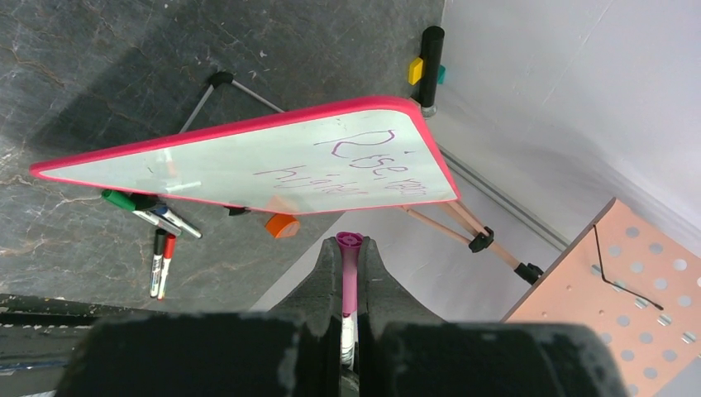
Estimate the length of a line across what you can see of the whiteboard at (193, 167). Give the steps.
Real size ≈ 31.2 cm
Endpoints: (49, 179), (437, 147)
Apparent size = sqrt((437 - 49)^2 + (179 - 147)^2) = 389 px
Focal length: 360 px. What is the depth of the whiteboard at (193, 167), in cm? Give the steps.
Distance from the camera = focal length * real size / apparent size = 360 * 31.2 / 389 = 28.9 cm
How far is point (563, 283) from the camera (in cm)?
62.9
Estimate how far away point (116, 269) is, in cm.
43.9
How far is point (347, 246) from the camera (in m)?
0.136
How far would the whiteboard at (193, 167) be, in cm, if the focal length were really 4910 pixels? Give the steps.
Distance from the camera = focal length * real size / apparent size = 4910 * 31.2 / 389 = 393.8 cm
